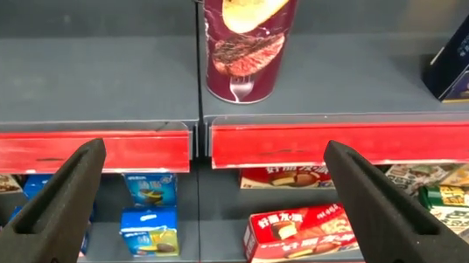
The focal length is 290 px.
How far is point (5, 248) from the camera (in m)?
0.070
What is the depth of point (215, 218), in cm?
63.0
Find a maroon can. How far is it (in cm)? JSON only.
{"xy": [247, 23], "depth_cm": 20.5}
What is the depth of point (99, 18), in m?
0.347
